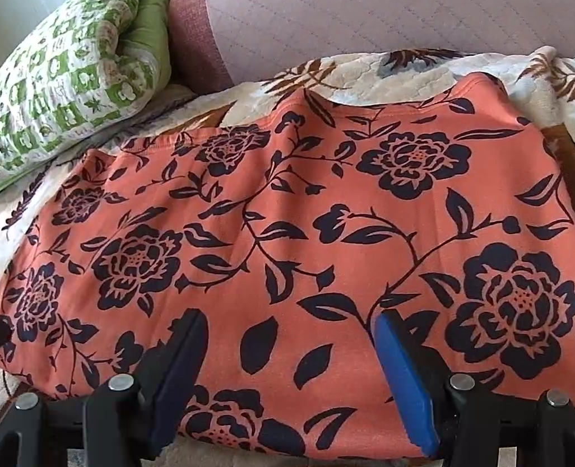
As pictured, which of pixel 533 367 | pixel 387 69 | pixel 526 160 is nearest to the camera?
pixel 533 367

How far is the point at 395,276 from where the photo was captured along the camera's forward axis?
168mm

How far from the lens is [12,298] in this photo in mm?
241

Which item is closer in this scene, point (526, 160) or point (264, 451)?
point (264, 451)

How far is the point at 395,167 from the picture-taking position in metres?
0.220

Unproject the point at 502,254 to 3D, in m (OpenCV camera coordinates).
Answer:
(0.110, 0.012, 0.152)

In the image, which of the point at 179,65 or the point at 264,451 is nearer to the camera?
the point at 264,451

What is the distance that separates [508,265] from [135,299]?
217 mm

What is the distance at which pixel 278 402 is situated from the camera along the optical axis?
14.0 cm

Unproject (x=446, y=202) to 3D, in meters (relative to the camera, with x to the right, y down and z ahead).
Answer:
(0.092, -0.018, 0.184)

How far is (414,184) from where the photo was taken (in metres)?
0.202

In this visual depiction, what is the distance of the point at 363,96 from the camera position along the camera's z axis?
32.7cm

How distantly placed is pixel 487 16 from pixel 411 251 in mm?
380

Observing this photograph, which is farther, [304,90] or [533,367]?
[304,90]

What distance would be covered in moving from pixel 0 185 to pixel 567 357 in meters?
0.716

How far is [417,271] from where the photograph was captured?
0.545ft

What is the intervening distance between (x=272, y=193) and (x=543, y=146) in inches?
7.42

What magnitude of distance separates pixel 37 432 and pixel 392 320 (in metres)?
0.107

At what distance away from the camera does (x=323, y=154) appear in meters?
0.255

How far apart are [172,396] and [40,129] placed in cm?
48.7

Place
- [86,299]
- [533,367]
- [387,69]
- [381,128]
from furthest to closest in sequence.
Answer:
[387,69] > [381,128] > [86,299] > [533,367]

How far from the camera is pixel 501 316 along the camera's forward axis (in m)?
0.137

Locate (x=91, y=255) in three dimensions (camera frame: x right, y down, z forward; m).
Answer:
(-0.154, 0.018, 0.239)
